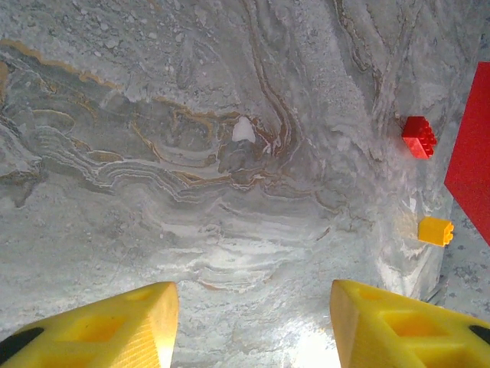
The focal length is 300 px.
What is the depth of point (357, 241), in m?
0.36
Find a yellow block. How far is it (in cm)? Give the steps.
Position in the image: (435, 229)
Endpoints: (433, 245), (438, 218)
Span in the image = √((438 - 433)² + (245 - 218)²) = 27 px
Physical span ≈ 4.4 cm
Depth = focal length × physical span / span in the image = 300 × 4.4 / 27 = 48.9 cm
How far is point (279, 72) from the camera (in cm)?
22.7
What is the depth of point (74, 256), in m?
0.15
